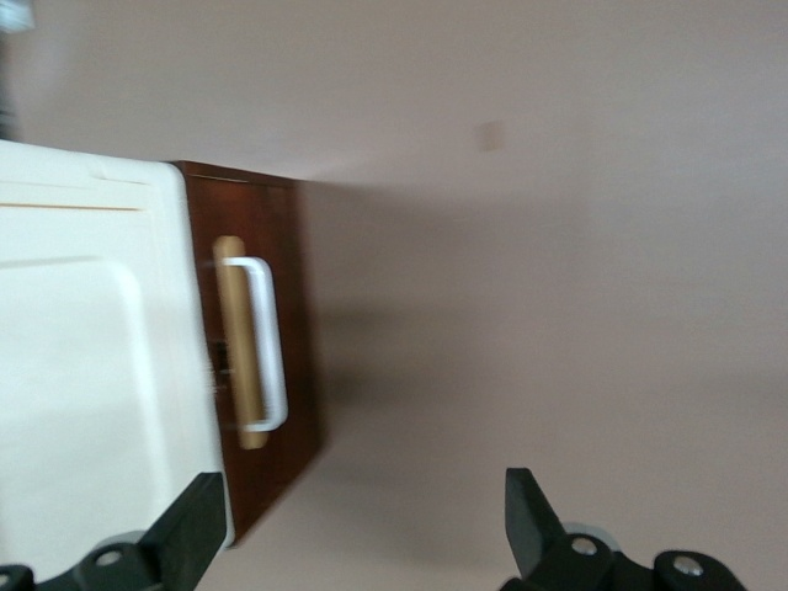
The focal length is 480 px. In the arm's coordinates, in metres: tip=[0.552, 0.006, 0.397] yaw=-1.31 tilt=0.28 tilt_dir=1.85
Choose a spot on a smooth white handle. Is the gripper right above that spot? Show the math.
Smooth white handle: pixel (259, 271)
Spot straight below the gripper: (483, 290)
Gap right in the image ≈ -0.188 m
Gap up in the image ≈ 0.034 m
Image right, in the arm's axes = (cos(yaw), sin(yaw)) = (cos(-1.31), sin(-1.31)) = (0.258, -0.966)
Image up, in the arm's axes = (-sin(yaw), cos(yaw)) = (0.966, 0.258)
Move = gap right × image right + gap up × image up = -0.188 × (0.258, -0.966) + 0.034 × (0.966, 0.258) = (-0.016, 0.190) m
Target = tip + move = (0.552, 0.006) + (-0.016, 0.190) = (0.536, 0.196) m
Distance to move = √((-0.016)² + 0.190²) = 0.191 m
Lined up (within 0.02 m)? 0.191 ≥ 0.02, so no
